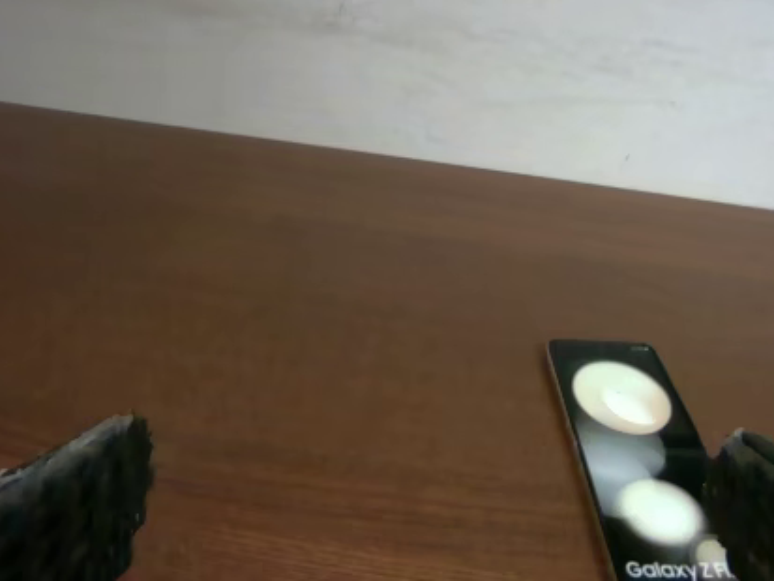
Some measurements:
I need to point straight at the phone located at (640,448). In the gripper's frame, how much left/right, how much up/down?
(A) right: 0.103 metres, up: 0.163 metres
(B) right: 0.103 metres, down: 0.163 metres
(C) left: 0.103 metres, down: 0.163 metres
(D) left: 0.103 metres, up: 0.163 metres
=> B
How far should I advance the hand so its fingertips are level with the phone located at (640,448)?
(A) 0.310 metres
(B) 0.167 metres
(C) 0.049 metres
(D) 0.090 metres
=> B
